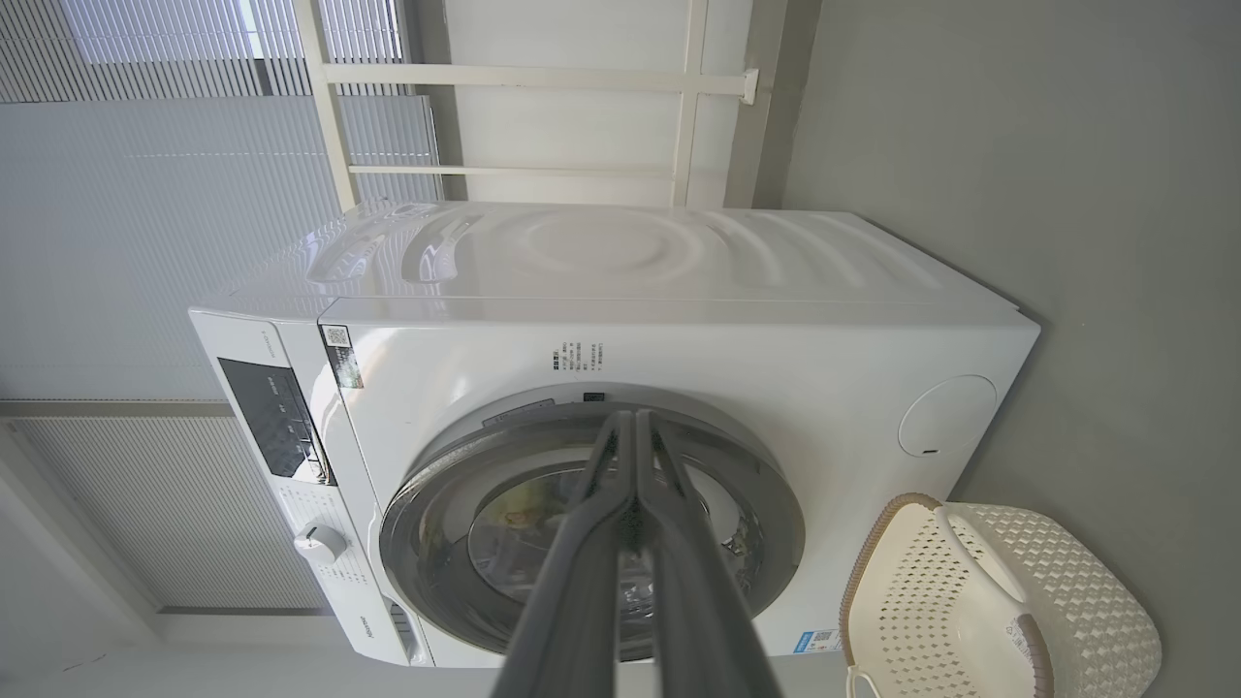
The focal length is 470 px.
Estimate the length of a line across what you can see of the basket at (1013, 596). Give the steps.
Actual span ≈ 26.1 cm
Edges: (845, 596), (1131, 596)
Span in pixels = 1131 − 845 = 286 px
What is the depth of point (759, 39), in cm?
99.7
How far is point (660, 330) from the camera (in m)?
0.405
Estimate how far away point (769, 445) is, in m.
0.481
